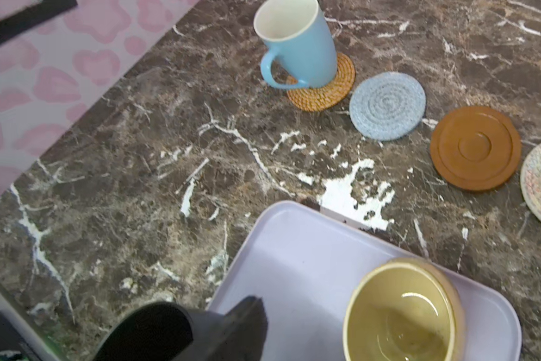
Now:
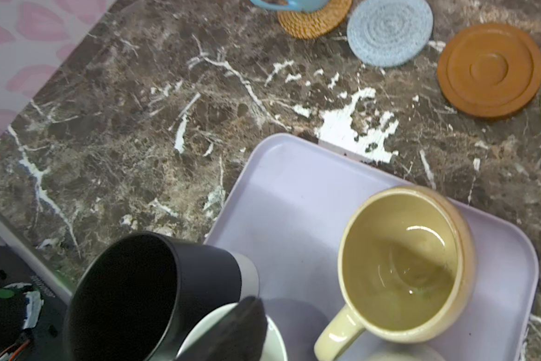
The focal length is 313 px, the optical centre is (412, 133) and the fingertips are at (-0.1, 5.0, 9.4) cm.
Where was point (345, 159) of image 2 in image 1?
[345, 226]
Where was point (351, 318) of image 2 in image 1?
out of view
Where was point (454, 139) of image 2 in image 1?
[445, 209]
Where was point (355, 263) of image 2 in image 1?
[358, 332]
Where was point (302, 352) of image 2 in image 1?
out of view
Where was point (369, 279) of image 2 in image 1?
[368, 347]
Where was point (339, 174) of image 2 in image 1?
[339, 241]
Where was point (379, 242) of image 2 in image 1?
[378, 310]
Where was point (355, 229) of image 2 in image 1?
[359, 300]
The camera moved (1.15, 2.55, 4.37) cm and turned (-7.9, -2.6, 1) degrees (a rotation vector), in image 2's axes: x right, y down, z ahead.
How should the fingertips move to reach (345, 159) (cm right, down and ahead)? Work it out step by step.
Same point in image 1: (345, 226)
Lens distortion: small, but non-square pixels can throw off triangulation
Depth by eye ~ 32.6 cm
Right of the camera ~ -7.0 cm
Down from the camera ~ 2.5 cm
Offset = (right, down, depth) - fingertips = (-7.0, 2.5, 32.6) - (-0.1, 5.0, 9.4) = (-6.9, -2.5, 23.2) cm
If I closed now, would that point be between the fingertips? no
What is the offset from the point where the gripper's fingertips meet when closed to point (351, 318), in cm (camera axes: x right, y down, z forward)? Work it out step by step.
Same point in image 1: out of view, so can't triangulate
Depth by eye ~ 20.6 cm
Right of the camera ~ -4.0 cm
Down from the camera ~ 11.4 cm
Offset = (right, down, depth) - fingertips = (-4.0, 11.4, 20.6) - (-0.1, 5.0, 9.4) = (-3.9, 6.4, 11.2) cm
If I closed now, would that point be between the fingertips? no
